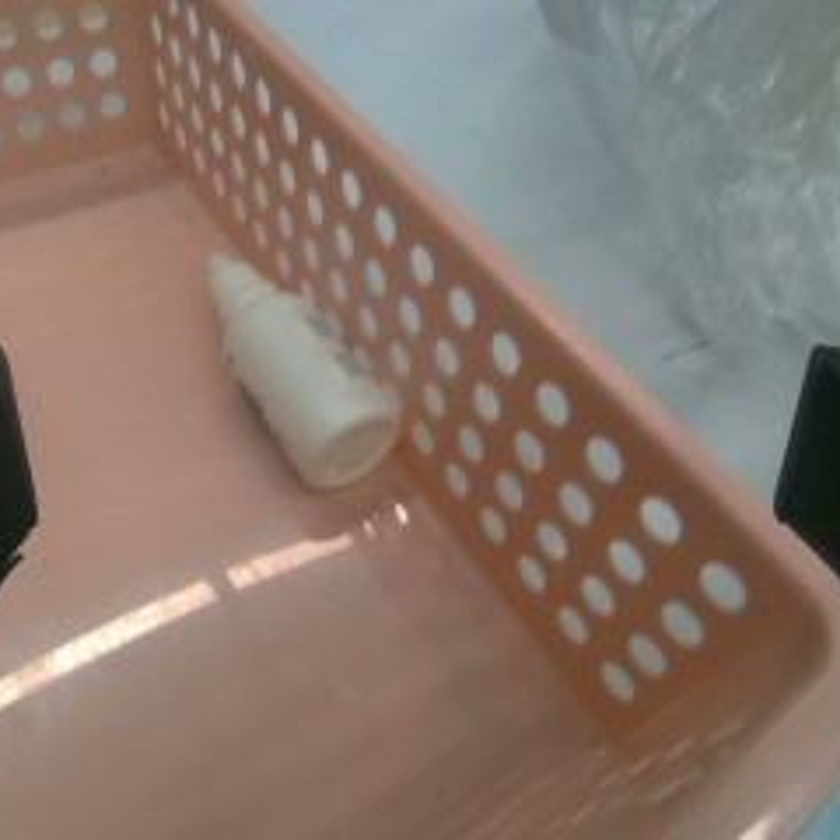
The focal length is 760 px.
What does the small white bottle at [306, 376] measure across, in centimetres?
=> 3.1 centimetres
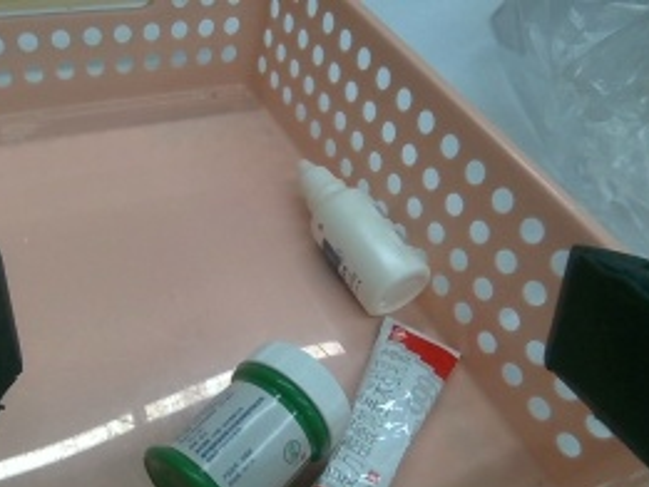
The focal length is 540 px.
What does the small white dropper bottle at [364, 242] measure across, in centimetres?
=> 2.8 centimetres
